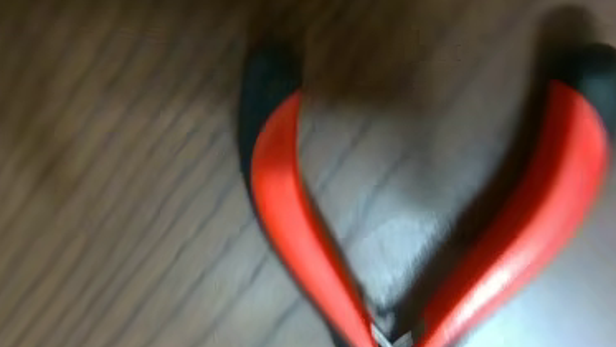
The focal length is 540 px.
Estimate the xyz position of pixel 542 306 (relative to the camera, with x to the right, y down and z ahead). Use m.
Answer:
(0.057, 0.033, 0.133)

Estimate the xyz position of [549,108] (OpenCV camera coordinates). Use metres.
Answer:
(0.048, -0.013, 0.113)

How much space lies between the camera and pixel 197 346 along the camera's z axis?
13.6 centimetres

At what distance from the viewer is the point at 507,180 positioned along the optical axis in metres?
0.121

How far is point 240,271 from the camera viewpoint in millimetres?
128

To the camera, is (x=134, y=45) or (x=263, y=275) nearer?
(x=134, y=45)

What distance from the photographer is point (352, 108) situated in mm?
114

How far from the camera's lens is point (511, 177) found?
0.396 ft

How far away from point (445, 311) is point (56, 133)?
0.313 ft

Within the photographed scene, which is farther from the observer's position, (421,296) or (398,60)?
(421,296)

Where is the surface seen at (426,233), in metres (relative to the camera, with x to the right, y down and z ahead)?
(0.027, 0.014, 0.125)

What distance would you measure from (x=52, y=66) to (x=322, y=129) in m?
0.058

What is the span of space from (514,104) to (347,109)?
0.034 meters

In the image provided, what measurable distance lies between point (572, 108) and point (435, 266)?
4.5 cm

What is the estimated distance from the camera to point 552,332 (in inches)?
5.35

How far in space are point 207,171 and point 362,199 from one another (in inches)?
1.39

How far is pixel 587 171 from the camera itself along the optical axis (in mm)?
107

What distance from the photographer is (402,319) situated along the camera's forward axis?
134mm

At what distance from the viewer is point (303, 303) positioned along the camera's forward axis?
0.132m

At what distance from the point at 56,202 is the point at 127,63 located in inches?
1.49
